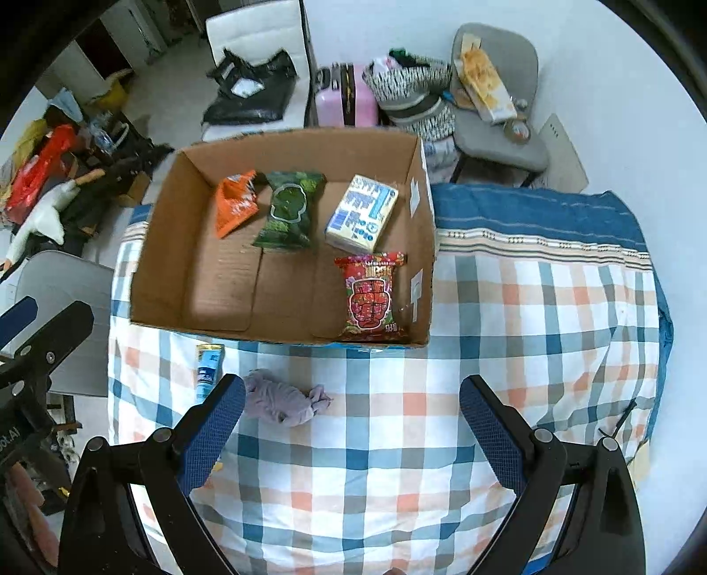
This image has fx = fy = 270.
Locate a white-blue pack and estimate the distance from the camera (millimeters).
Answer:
x=363, y=212, 312 millimetres
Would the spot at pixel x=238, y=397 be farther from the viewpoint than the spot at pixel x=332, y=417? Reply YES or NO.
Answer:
NO.
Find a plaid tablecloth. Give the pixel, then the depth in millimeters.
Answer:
x=530, y=332, 320 millimetres
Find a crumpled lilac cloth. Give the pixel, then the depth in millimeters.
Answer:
x=283, y=398, 287 millimetres
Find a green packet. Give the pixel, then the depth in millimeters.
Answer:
x=290, y=210, 328 millimetres
